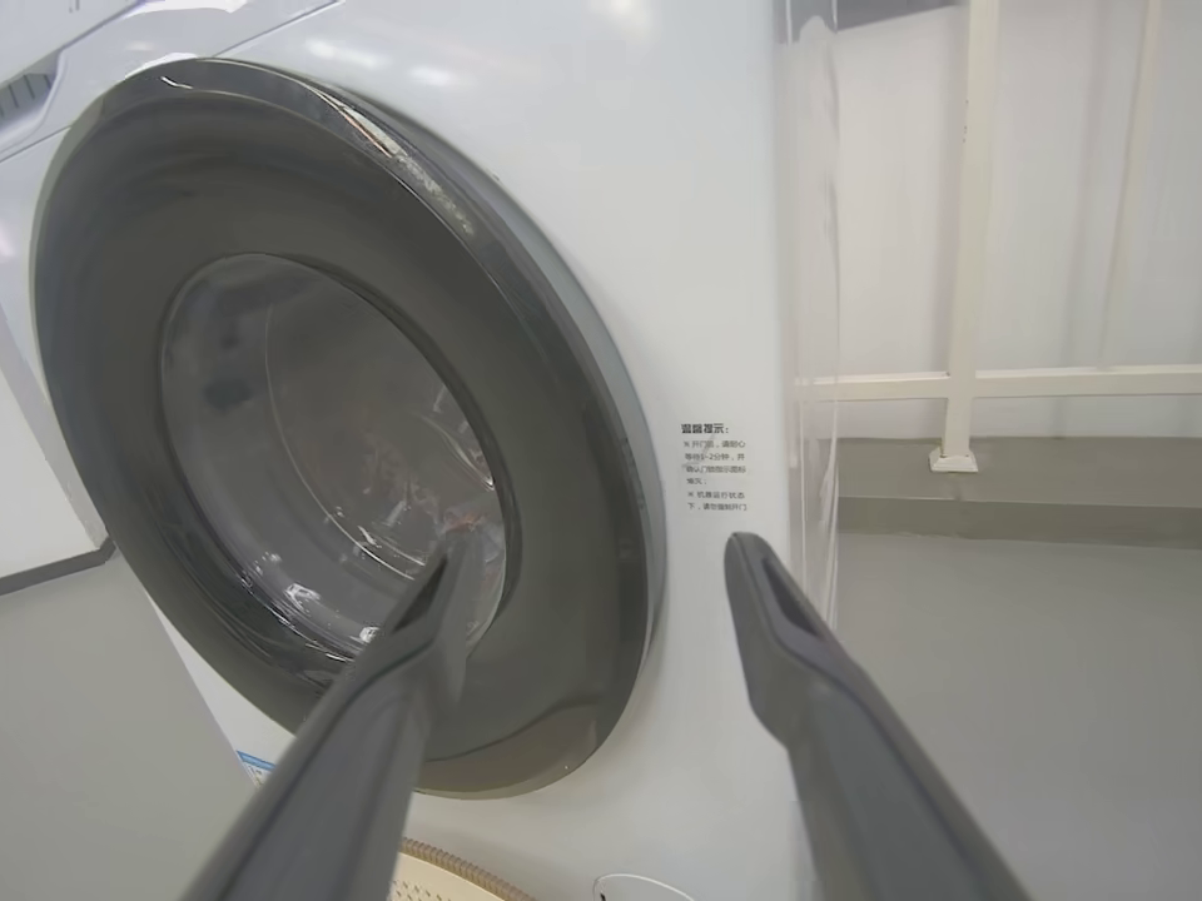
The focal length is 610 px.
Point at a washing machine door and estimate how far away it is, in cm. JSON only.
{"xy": [587, 526], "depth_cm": 28.9}
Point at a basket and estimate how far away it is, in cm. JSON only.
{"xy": [447, 865], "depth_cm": 46.6}
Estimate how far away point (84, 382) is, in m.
0.424
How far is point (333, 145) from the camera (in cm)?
26.3
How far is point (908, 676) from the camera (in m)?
0.741
